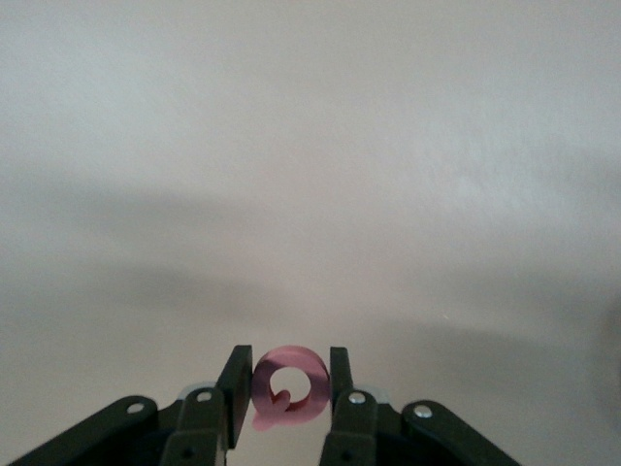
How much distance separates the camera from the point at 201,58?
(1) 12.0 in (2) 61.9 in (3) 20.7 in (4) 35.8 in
(1) 12.0 in
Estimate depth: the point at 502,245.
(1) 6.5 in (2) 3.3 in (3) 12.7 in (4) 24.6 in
(3) 12.7 in
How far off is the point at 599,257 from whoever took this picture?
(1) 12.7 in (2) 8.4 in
(1) 12.7 in
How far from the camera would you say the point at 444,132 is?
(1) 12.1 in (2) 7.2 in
(1) 12.1 in
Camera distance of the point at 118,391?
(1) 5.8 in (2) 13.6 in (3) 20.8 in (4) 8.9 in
(2) 13.6 in
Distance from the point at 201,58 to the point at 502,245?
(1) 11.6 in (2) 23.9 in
(1) 11.6 in
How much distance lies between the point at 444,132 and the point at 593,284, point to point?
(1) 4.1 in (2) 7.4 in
(2) 7.4 in
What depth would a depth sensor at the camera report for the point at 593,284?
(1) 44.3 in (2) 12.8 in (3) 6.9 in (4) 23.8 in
(2) 12.8 in
